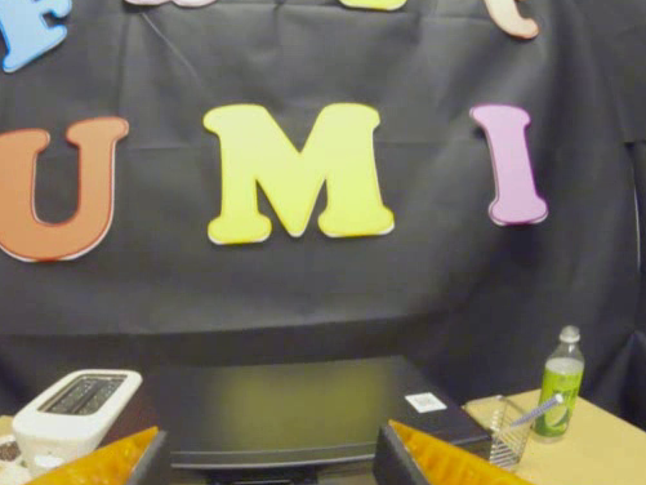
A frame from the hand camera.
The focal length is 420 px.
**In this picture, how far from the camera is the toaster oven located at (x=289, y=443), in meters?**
Maybe 0.290 m.

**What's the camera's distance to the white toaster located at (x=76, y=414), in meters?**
0.363 m.

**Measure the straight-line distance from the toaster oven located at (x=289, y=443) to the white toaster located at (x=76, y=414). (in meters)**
I'd say 0.254 m.

